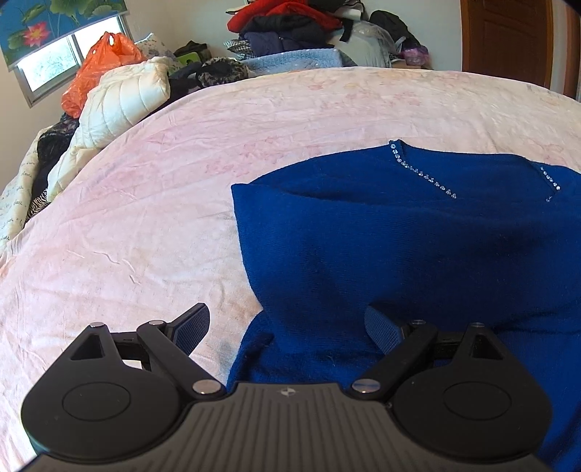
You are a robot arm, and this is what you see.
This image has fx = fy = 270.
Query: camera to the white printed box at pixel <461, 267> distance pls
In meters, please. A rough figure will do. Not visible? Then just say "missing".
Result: missing
